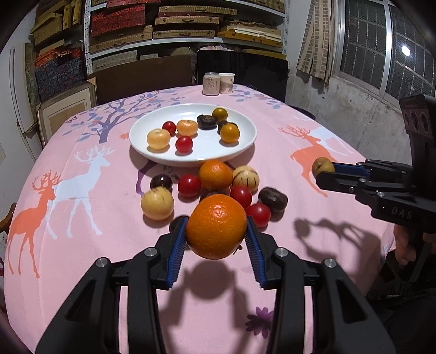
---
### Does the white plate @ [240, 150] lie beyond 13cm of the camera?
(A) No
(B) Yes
(B)

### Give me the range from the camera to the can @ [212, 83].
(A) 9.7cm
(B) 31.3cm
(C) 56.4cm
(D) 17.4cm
(C)

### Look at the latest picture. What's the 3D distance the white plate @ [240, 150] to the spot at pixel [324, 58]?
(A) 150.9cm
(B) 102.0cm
(A)

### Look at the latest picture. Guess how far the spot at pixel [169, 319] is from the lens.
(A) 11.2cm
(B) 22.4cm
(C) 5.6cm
(A)

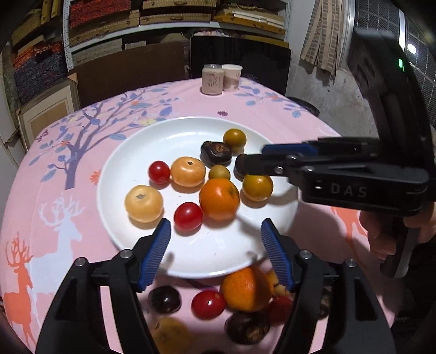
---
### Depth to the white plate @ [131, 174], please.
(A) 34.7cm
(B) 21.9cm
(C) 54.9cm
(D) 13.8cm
(B)

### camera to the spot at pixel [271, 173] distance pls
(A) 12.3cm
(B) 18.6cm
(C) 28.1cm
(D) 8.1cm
(A)

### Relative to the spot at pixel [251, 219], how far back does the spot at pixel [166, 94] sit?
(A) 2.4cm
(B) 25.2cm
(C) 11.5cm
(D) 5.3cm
(B)

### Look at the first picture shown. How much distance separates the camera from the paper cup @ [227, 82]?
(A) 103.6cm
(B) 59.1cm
(B)

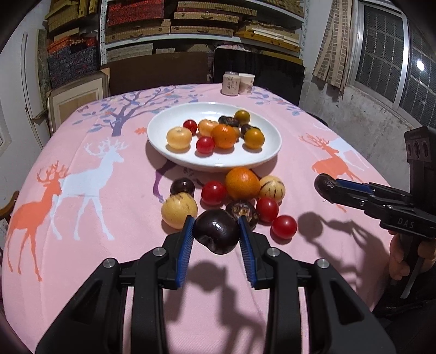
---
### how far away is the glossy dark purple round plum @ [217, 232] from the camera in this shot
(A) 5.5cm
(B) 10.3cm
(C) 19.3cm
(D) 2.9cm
(B)

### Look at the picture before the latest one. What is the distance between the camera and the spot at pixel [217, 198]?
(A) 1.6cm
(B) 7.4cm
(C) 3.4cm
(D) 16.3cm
(D)

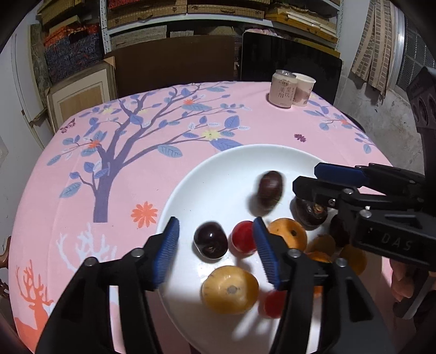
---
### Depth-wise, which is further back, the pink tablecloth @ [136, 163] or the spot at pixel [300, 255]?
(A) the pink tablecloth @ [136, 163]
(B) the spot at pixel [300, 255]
(A)

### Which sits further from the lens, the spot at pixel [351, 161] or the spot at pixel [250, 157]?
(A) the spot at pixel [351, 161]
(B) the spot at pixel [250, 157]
(A)

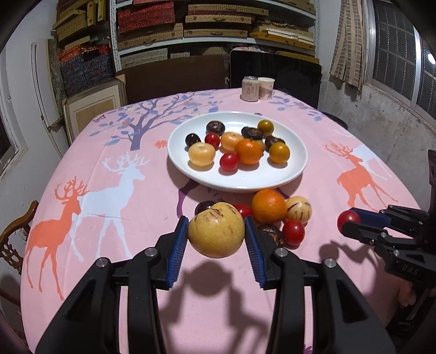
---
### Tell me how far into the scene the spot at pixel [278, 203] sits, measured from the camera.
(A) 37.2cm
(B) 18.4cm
(B)

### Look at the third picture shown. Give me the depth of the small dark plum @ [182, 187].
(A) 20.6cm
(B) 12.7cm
(A)

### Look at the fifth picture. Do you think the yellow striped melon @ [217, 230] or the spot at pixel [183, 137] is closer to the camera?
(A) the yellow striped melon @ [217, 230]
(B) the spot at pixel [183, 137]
(A)

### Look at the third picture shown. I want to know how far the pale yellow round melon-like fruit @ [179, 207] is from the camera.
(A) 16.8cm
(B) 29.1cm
(A)

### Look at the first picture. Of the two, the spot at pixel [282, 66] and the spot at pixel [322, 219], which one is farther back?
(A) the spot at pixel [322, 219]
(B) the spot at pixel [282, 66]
(B)

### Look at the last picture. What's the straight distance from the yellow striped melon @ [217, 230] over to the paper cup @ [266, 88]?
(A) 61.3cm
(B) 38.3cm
(A)

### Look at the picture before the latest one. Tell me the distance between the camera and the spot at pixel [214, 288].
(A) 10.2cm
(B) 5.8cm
(A)

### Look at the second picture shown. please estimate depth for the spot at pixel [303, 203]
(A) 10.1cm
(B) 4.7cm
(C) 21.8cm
(C)

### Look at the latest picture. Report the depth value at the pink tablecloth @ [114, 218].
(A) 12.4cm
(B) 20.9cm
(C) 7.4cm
(B)

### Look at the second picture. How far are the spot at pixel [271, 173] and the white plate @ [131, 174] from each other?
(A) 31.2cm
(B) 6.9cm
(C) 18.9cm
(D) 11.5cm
(C)

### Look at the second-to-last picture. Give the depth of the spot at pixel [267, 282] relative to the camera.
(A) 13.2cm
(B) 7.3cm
(A)

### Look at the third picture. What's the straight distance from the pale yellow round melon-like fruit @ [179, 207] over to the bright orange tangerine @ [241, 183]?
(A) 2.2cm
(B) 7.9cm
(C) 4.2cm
(B)

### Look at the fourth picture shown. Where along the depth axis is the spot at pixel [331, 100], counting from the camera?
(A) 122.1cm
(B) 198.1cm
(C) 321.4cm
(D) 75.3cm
(A)

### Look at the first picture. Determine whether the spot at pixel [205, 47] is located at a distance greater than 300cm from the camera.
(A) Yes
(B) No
(B)

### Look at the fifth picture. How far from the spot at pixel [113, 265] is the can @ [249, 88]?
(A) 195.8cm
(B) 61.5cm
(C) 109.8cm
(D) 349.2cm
(B)

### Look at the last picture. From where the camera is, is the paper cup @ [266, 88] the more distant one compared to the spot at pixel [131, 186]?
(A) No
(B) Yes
(B)

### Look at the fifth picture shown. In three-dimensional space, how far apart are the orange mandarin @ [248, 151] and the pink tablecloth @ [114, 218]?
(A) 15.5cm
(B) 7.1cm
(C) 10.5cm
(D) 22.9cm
(D)

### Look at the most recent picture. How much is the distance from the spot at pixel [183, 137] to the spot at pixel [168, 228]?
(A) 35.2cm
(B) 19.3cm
(B)

